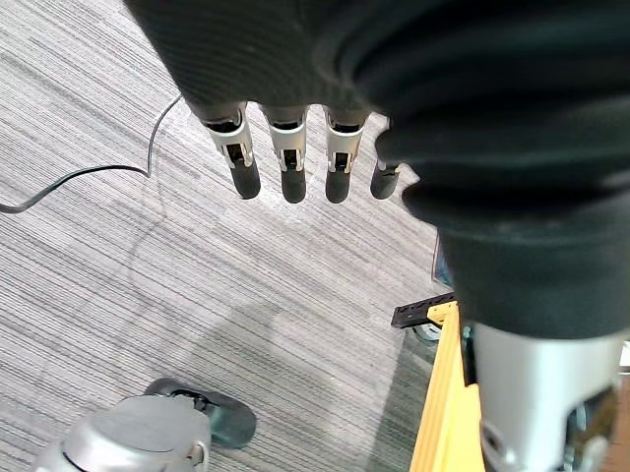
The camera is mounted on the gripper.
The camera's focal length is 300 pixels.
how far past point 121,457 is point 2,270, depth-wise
Roughly 237 mm.
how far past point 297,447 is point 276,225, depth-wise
Roughly 133 mm.
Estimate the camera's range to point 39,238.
Maybe 473 mm.
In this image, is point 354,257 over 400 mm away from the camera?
Yep.
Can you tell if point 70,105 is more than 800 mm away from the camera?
Nope.
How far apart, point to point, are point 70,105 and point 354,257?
Just about 649 mm.
